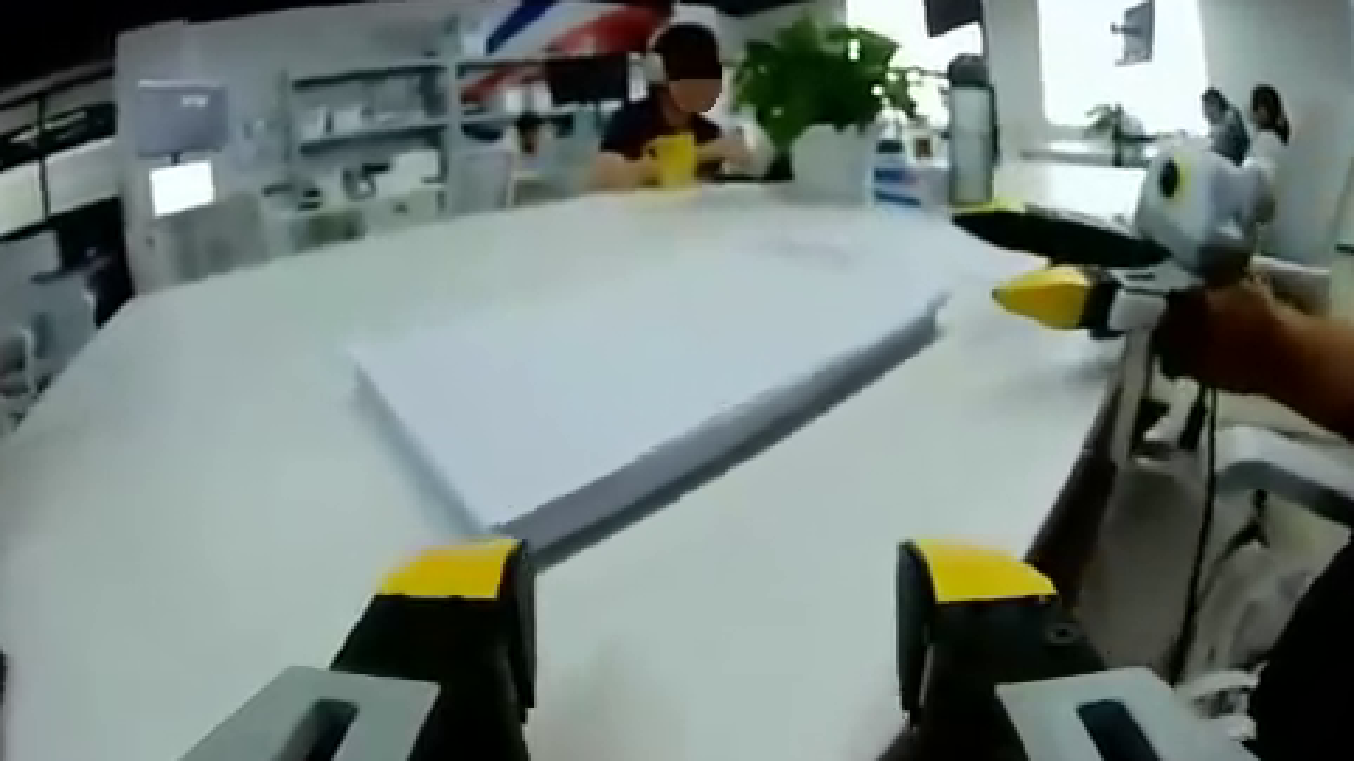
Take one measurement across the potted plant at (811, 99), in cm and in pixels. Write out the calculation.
Real size ~ 24.9 cm
Edge pixels: (743, 65), (879, 133)
Size in pixels = sqrt((879 - 743)**2 + (133 - 65)**2) = 152 px
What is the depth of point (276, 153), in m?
4.021
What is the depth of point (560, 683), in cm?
12.2
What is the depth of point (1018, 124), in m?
5.036
